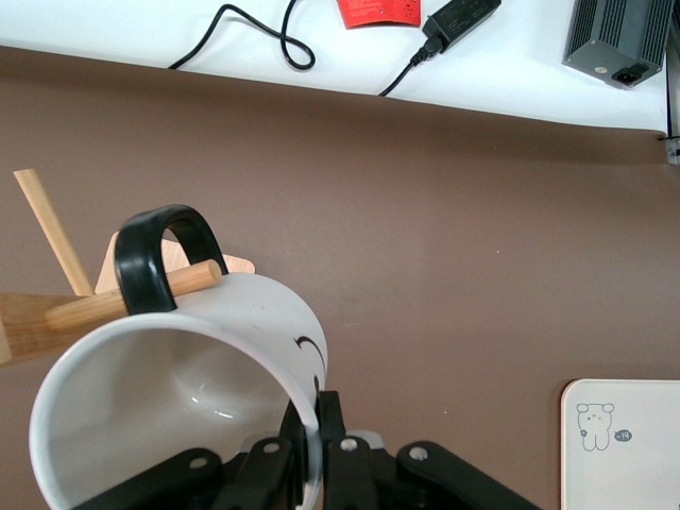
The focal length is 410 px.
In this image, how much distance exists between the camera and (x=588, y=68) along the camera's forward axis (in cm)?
60.6

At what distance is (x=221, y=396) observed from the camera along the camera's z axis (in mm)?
213

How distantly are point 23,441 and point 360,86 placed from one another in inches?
22.17

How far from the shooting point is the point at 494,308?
1.790 ft

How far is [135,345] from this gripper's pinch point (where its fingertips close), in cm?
8.0

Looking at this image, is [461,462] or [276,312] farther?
[276,312]

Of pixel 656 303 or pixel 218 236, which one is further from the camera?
pixel 656 303

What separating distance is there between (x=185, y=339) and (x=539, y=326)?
1.625ft

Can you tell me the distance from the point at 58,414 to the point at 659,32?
0.795 m

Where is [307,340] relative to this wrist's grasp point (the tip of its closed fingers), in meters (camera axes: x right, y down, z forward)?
(-0.004, -0.030, 0.002)

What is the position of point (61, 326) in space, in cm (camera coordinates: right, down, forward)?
(-12.1, 2.9, 17.5)

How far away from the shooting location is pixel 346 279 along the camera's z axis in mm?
509

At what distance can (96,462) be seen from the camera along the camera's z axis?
0.150 metres

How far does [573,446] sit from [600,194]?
0.354m

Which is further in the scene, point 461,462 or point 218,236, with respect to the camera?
point 218,236

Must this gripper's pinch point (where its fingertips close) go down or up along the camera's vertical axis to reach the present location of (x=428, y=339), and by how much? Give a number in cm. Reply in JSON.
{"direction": "down", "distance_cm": 3.9}

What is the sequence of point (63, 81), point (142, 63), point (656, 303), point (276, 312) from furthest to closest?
1. point (656, 303)
2. point (142, 63)
3. point (63, 81)
4. point (276, 312)

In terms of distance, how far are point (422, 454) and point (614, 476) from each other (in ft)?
2.018

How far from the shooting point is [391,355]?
0.512 metres

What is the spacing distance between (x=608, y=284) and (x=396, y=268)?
0.318 metres

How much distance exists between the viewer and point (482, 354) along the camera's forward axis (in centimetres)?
53.6

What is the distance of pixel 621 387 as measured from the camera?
57.0cm

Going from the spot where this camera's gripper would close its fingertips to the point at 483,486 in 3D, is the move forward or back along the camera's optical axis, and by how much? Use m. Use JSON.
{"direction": "back", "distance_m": 0.067}

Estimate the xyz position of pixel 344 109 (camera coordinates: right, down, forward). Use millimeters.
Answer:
(2, -192, 527)

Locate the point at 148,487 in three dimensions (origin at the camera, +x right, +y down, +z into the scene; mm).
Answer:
(-47, 55, 98)

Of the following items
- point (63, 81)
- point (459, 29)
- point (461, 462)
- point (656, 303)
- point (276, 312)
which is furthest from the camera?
point (656, 303)

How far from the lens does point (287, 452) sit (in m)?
0.116
